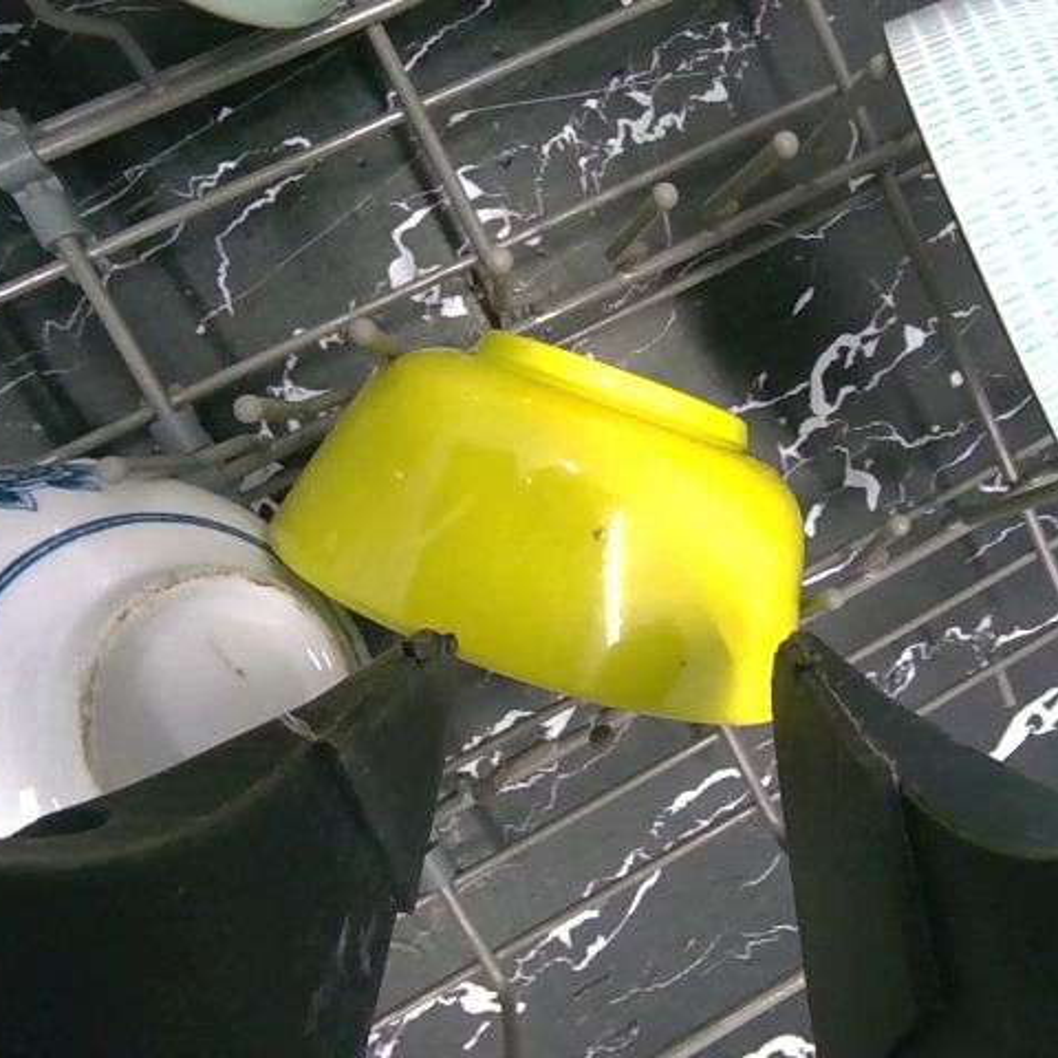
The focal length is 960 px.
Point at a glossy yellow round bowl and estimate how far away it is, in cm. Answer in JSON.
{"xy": [534, 505], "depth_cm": 15.8}
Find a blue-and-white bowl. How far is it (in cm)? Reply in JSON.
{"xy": [100, 633], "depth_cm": 14.1}
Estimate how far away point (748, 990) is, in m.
0.327
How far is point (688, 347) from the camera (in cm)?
29.5
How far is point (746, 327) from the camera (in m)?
0.298
